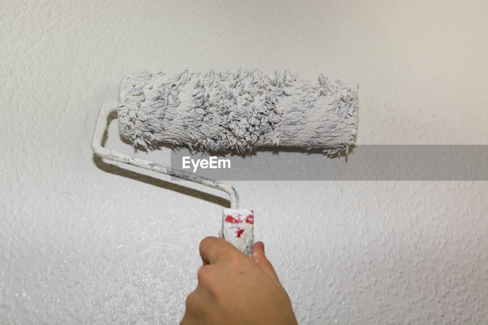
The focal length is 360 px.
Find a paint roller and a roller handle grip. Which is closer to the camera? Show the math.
Paint roller: at (228, 122), depth ≈ 30.0 cm
Roller handle grip: at (238, 229), depth ≈ 26.5 cm
Compare the depths: 26.5 < 30.0
Answer: roller handle grip
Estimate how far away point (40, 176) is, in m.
0.326
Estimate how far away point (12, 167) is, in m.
0.325
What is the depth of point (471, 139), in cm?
37.4
